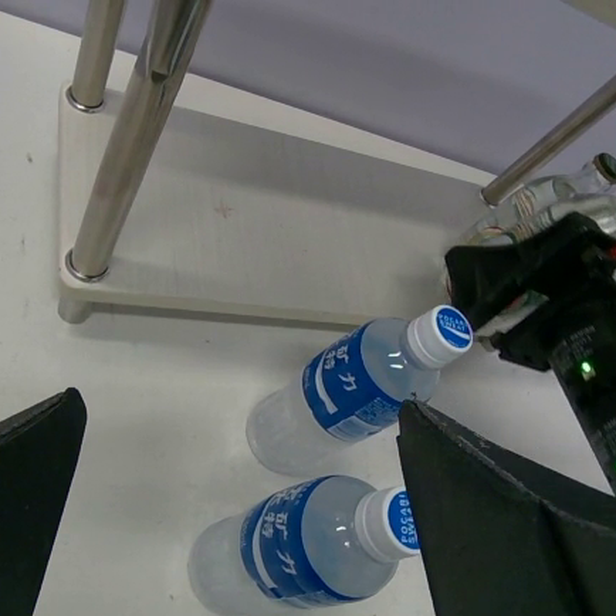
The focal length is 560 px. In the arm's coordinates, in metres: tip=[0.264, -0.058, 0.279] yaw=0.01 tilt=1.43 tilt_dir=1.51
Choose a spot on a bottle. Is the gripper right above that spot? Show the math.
Bottle: at (327, 540)
Where the gripper would land: (73, 557)
Gap right in the image ≈ 0.090 m
Gap up in the image ≈ -0.008 m, after correcting for the viewing angle (in raw pixels, the point is above the landing spot)
Image right, in the arm's axes = (cos(yaw), sin(yaw)) = (cos(0.01), sin(0.01)) = (1.000, 0.010)
Image up, in the arm's axes = (-sin(yaw), cos(yaw)) = (-0.010, 1.000)
Move = gap right · image right + gap up · image up = 0.090 · (1.000, 0.010) + (-0.008) · (-0.010, 1.000) = (0.090, -0.007) m
Goal = tip + move = (0.264, -0.058) + (0.090, -0.007) = (0.354, -0.065) m
Distance to move = √(0.090² + (-0.007)²) = 0.090 m
Lined up (within 0.02 m)? 0.090 ≥ 0.02, so no
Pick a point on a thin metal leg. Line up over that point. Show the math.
Thin metal leg: at (175, 24)
Where the gripper would land: (73, 557)
Gap right in the image ≈ -0.033 m, after correcting for the viewing angle (in raw pixels, the point is right of the landing spot)
Gap up in the image ≈ 0.166 m
Image right, in the arm's axes = (cos(yaw), sin(yaw)) = (cos(0.01), sin(0.01)) = (1.000, 0.010)
Image up, in the arm's axes = (-sin(yaw), cos(yaw)) = (-0.010, 1.000)
Move = gap right · image right + gap up · image up = -0.033 · (1.000, 0.010) + 0.166 · (-0.010, 1.000) = (-0.035, 0.166) m
Goal = tip + move = (0.264, -0.058) + (-0.035, 0.166) = (0.229, 0.108) m
Distance to move = √((-0.035)² + 0.166²) = 0.170 m
Lined up before the move (within 0.02 m)? 0.170 ≥ 0.02, so no
